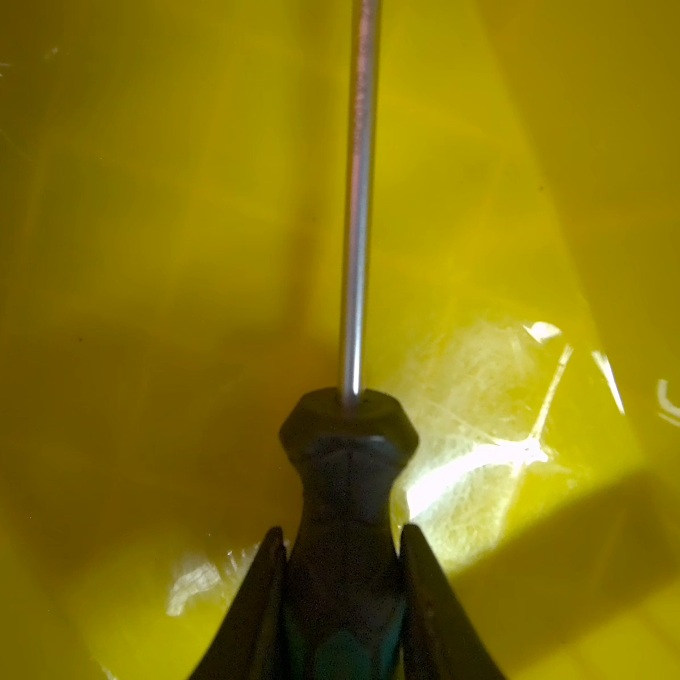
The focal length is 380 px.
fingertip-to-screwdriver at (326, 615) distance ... 3cm.
